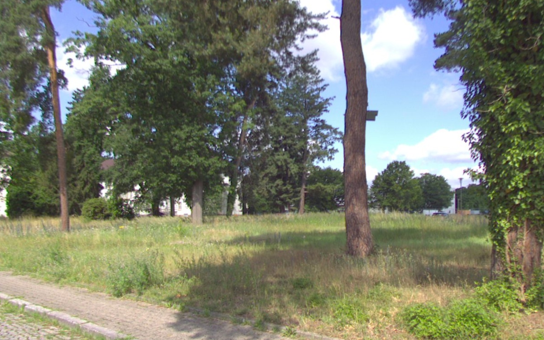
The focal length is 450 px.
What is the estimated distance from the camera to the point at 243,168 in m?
49.6

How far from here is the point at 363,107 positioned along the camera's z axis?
11955 millimetres

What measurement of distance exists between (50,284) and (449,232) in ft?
64.3

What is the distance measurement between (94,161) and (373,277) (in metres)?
70.6

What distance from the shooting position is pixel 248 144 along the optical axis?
5391 cm

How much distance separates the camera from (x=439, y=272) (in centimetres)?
814

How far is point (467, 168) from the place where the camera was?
5.86 m

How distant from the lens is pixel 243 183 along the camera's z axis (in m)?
51.0

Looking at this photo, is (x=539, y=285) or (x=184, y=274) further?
(x=184, y=274)

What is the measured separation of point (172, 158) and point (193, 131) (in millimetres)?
7737

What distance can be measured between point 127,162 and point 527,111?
62.2 metres

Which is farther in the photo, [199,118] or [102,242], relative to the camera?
[199,118]

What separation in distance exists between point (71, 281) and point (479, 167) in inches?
314

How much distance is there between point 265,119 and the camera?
173ft

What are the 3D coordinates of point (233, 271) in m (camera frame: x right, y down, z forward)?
(-0.71, 1.81, 8.16)

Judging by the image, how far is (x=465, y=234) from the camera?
22.4 metres

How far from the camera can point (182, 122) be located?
135 ft

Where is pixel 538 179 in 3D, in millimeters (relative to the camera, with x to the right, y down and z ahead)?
(3150, 108, 5298)

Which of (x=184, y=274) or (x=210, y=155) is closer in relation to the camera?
(x=184, y=274)

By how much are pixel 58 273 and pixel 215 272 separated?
3.96 m

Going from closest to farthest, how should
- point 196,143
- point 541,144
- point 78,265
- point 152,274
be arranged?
1. point 541,144
2. point 152,274
3. point 78,265
4. point 196,143

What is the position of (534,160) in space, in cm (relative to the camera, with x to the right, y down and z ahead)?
(309, -10, 531)

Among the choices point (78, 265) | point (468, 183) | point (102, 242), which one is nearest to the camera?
point (468, 183)
